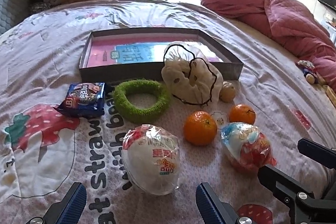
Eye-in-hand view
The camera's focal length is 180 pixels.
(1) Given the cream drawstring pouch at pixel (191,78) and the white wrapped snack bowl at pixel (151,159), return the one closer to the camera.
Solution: the white wrapped snack bowl
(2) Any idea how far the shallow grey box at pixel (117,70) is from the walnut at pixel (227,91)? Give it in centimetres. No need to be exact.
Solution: 17 centimetres
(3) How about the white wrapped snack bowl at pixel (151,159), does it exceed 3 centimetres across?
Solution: yes
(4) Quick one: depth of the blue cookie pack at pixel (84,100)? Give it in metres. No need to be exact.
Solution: 0.21 metres
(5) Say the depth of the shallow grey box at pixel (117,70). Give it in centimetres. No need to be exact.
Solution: 27 centimetres
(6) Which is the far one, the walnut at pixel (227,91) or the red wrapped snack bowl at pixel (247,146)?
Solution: the walnut
